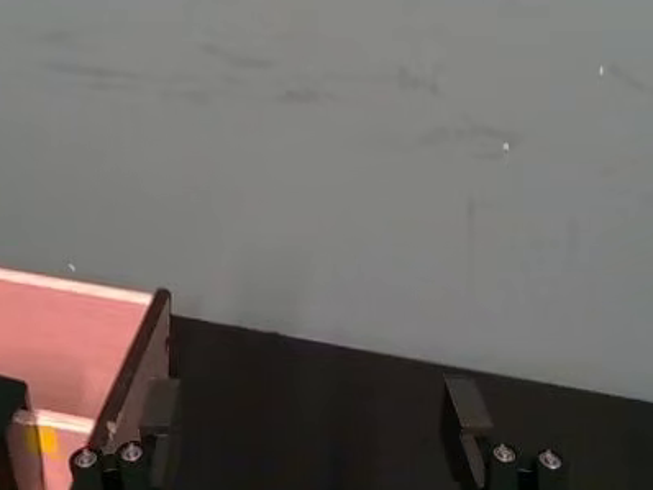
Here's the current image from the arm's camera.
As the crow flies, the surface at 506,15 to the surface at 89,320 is 251 millimetres.
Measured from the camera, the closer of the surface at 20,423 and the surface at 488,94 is the surface at 20,423.
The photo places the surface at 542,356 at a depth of 452 millimetres.
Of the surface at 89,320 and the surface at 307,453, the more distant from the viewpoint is the surface at 307,453.
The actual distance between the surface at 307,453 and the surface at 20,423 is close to 205 millimetres.
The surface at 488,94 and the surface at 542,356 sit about 194 millimetres from each other.
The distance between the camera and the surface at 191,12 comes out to 341 millimetres.
